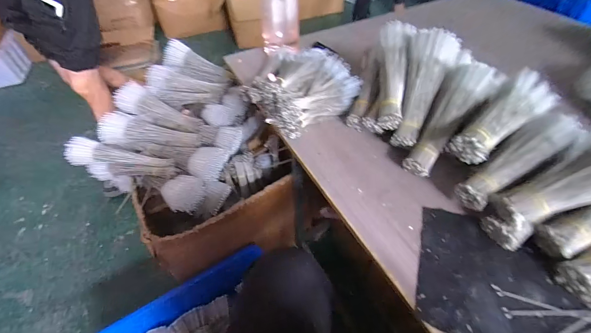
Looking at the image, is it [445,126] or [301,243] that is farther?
[301,243]

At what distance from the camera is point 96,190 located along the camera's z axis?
1.386 m

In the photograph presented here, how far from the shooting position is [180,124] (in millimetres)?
958

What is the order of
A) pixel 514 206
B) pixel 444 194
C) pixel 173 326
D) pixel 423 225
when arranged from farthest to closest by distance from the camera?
pixel 173 326
pixel 444 194
pixel 423 225
pixel 514 206

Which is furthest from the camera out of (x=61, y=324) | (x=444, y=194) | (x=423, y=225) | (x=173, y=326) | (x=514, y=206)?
(x=61, y=324)

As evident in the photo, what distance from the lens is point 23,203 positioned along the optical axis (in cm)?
136.7

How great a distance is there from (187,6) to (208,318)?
2476 millimetres

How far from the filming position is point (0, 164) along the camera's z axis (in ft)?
5.036

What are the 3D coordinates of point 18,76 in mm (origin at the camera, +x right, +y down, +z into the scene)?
(-2041, -658, 2056)

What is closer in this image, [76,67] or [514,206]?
[514,206]

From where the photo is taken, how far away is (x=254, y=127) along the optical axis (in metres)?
1.128

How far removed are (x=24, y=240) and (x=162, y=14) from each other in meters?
1.992

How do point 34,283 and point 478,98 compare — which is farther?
point 34,283

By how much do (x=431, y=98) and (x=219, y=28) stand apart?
243.3cm

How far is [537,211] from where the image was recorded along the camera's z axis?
0.418 m

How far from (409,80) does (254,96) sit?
35.3 cm

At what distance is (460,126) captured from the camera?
553 millimetres

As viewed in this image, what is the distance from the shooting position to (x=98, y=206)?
1338 mm

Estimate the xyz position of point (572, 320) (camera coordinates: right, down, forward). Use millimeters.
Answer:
(380, 211, 383)

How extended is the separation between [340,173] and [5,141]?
81.26 inches

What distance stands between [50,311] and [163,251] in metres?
0.616

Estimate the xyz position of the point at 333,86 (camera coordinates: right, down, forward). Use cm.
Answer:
(9.3, -19.5, 68.0)

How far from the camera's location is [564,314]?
1.283 ft
